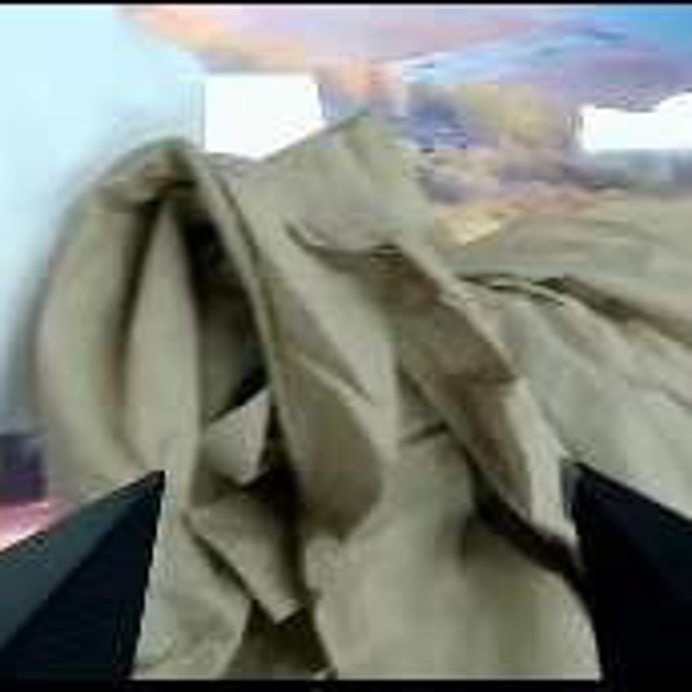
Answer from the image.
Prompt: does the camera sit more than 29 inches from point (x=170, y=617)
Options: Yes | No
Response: No

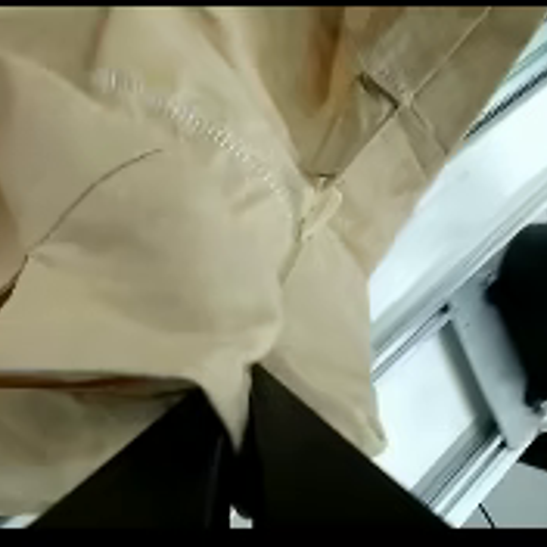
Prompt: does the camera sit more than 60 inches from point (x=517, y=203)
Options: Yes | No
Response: No

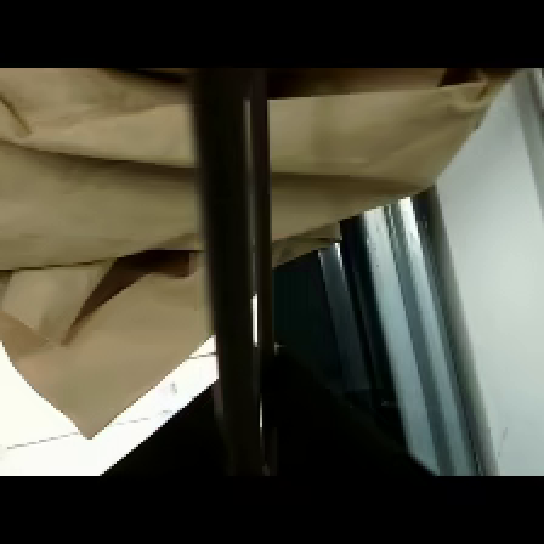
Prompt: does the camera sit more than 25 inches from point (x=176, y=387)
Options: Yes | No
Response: No

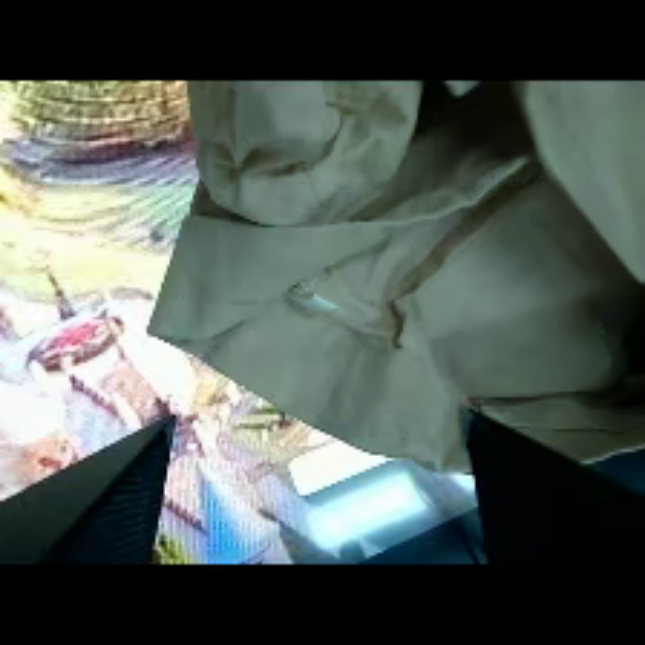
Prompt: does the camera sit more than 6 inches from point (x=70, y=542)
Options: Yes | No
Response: No

